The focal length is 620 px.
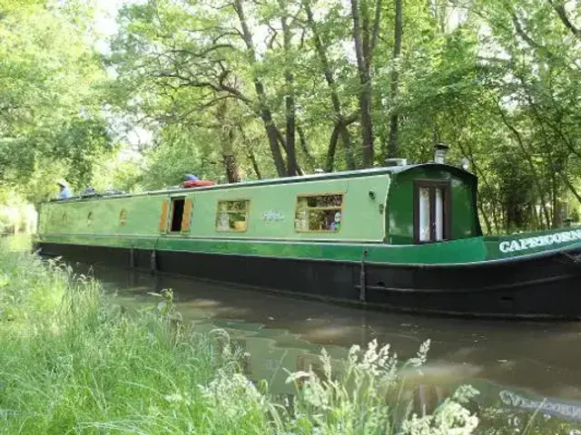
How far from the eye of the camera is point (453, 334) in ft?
25.6

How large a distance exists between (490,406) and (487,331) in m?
2.83

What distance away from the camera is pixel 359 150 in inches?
631

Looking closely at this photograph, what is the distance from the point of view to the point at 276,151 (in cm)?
1902

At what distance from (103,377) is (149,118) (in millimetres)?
16118

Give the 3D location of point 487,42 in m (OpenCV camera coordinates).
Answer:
(4.24, -3.77, 13.35)

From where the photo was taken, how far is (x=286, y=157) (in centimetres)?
1998

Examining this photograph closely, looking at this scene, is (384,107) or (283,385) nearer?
(283,385)

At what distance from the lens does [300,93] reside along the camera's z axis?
16031mm

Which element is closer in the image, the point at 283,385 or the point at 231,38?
the point at 283,385

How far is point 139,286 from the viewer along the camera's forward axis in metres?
12.9

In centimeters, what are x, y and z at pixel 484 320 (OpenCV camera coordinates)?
(258, 137, 830)

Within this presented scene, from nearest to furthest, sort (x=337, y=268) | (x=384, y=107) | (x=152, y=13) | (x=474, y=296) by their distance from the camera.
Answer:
(x=474, y=296) < (x=337, y=268) < (x=384, y=107) < (x=152, y=13)

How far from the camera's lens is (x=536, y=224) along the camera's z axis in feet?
54.6

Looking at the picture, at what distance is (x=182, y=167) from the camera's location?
85.3 feet

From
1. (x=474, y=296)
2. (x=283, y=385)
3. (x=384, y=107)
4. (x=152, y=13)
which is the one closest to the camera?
(x=283, y=385)

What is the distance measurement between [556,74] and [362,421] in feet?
37.4

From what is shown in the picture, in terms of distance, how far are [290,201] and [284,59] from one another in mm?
5302

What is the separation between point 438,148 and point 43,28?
523 inches

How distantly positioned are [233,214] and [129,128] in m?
8.58

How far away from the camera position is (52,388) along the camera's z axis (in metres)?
3.69

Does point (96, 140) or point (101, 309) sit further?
point (96, 140)

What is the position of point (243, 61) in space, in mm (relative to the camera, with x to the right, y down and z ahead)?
(-1264, -4234, 16828)
